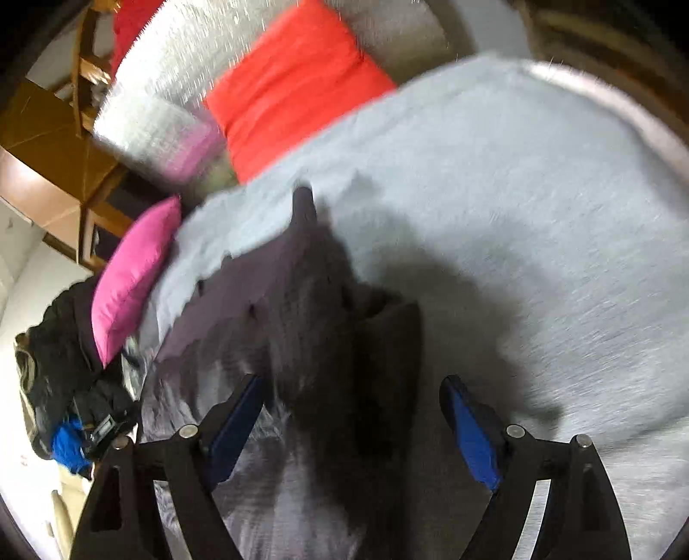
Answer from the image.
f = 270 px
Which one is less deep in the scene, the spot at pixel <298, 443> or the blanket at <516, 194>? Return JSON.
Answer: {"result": "spot at pixel <298, 443>"}
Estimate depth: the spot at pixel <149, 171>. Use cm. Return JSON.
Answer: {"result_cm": 64.0}
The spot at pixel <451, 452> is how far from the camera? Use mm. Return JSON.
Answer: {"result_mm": 98}
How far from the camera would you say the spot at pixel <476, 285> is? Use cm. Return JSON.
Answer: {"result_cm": 12.0}
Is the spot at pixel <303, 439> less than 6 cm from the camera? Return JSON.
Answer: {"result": false}
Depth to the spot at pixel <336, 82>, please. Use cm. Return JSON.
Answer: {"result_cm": 33.9}
